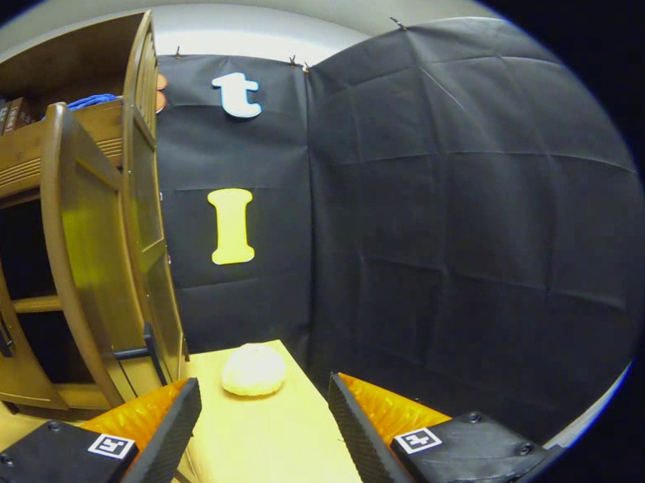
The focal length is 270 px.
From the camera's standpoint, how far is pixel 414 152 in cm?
77.6

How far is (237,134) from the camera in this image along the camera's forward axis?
979mm

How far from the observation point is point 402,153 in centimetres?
81.3

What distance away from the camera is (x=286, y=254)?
45.50 inches

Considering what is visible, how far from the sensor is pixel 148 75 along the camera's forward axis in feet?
1.546

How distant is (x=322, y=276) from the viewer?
3.850ft

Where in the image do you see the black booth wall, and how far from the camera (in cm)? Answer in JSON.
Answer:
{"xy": [472, 206], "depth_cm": 65.2}

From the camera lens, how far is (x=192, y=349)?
0.939 m

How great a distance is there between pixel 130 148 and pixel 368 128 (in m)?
0.813

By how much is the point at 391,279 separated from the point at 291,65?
1.264 m

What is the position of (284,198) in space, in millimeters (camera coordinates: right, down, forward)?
(-160, -212, 1124)

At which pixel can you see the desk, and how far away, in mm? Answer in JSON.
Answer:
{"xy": [257, 454], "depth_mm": 352}

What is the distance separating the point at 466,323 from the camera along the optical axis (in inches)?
26.36

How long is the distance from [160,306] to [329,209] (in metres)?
0.809

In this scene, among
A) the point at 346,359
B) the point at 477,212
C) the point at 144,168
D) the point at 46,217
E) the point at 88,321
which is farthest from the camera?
the point at 346,359

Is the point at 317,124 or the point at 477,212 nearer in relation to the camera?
the point at 477,212

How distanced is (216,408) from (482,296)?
777 mm

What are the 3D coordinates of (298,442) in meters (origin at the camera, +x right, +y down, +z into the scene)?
(-0.017, 0.464, 0.394)

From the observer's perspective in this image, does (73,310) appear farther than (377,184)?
No
